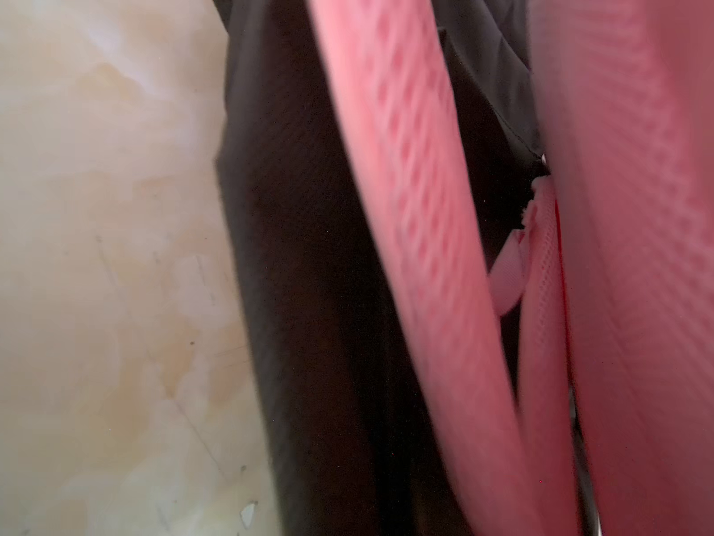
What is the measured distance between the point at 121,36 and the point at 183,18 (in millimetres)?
20

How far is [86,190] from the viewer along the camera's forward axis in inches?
3.34

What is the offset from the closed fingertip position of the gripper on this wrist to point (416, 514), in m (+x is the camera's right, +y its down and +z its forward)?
(0.005, -0.003, -0.037)

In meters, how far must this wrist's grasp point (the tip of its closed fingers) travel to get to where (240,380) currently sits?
0.051

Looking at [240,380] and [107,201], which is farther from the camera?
[240,380]

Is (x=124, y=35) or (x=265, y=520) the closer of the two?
(x=124, y=35)

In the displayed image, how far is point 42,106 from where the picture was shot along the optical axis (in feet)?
0.261

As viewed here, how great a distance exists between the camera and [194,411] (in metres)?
0.102

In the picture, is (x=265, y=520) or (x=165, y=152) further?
(x=265, y=520)

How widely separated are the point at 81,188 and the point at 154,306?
35 millimetres

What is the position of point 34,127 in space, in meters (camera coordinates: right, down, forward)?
(-0.080, -0.033, 0.079)

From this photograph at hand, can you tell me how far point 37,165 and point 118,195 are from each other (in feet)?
0.053

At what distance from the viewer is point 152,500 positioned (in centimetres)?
9.5

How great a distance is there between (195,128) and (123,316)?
58mm

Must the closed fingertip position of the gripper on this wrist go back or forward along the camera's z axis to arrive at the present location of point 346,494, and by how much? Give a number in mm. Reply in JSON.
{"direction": "back", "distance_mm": 39}

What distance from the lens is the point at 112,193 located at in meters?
0.088

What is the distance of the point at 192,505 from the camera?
102 millimetres

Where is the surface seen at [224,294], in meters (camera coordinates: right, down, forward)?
(-0.045, 0.008, 0.107)

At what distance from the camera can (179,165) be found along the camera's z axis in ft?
0.322

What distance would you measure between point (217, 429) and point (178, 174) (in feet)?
0.261

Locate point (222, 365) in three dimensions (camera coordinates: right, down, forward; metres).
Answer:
(-0.046, 0.031, 0.107)

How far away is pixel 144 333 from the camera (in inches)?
3.68

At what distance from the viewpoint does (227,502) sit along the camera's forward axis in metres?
0.108

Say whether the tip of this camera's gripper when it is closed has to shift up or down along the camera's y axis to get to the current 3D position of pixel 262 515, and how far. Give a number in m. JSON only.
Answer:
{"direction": "down", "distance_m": 0.038}
